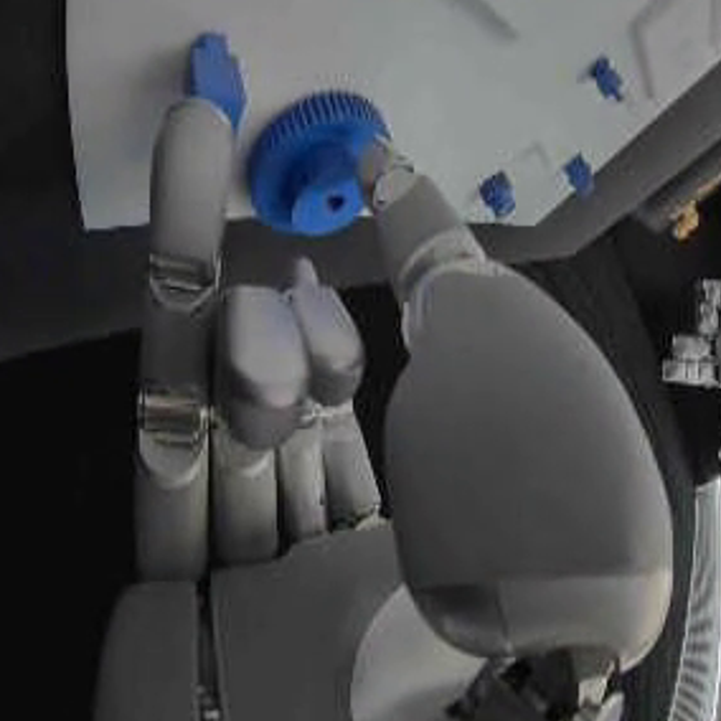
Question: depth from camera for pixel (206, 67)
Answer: 6.6 centimetres.

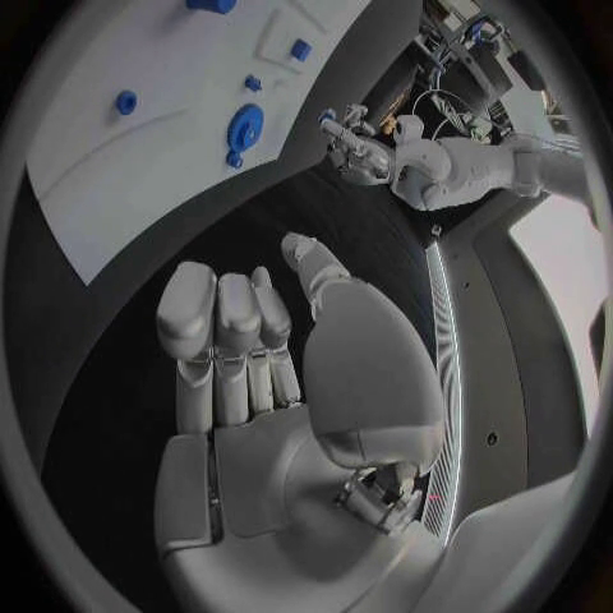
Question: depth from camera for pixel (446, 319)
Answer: 138.3 centimetres.

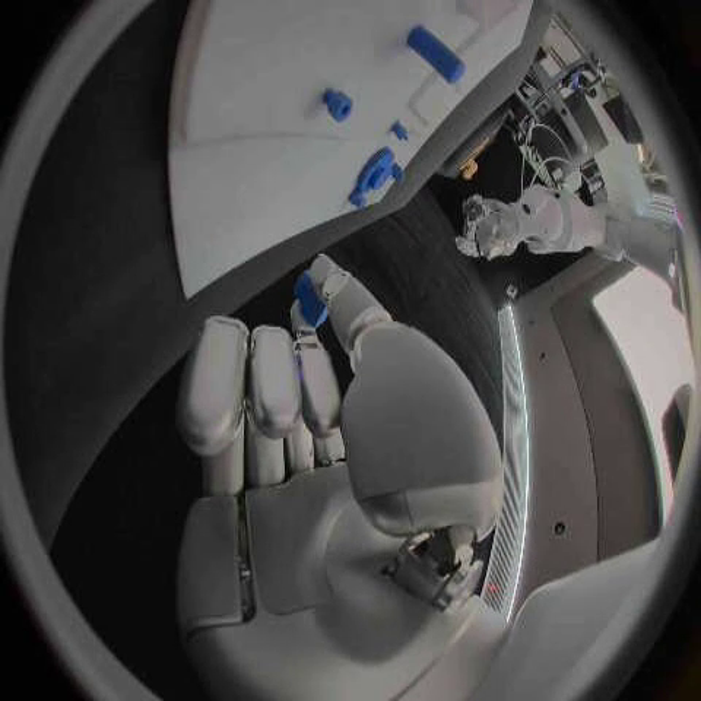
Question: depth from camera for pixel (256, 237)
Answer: 15.8 centimetres.

